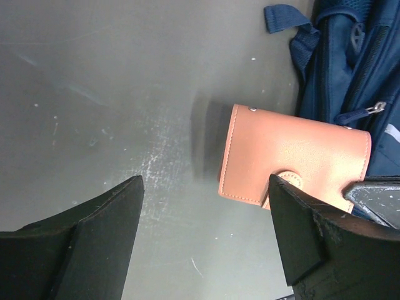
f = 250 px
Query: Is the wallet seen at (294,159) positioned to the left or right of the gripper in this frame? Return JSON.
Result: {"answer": "right"}
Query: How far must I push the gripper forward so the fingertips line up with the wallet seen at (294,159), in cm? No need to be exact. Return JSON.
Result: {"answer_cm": 3}
